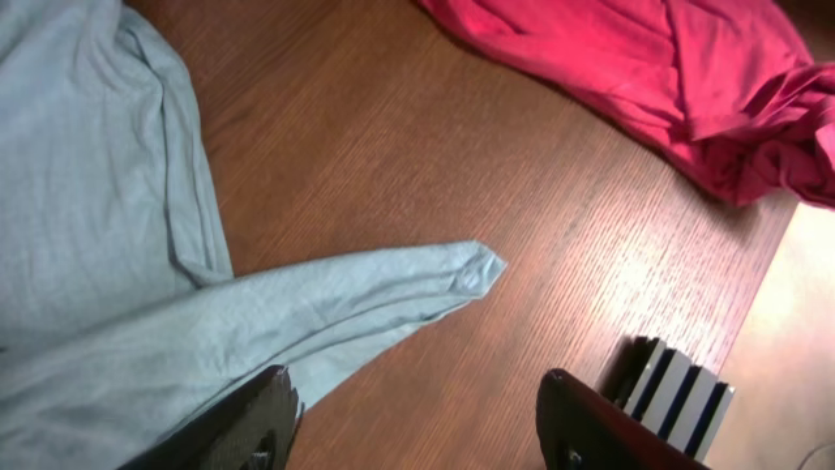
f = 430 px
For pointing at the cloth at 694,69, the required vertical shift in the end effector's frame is up.
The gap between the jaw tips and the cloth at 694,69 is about 35.9 cm.
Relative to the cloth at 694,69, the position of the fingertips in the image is lower.
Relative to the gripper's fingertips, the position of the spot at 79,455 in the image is lower.
